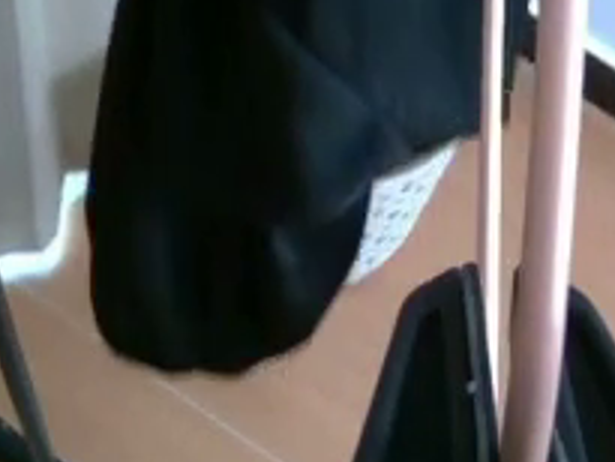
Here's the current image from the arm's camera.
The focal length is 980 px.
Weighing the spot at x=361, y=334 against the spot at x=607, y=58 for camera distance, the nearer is the spot at x=361, y=334.
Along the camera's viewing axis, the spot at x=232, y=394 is 1.24 m out.
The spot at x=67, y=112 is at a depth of 1.24 m.
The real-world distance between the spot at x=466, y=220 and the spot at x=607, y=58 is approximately 0.35 m.
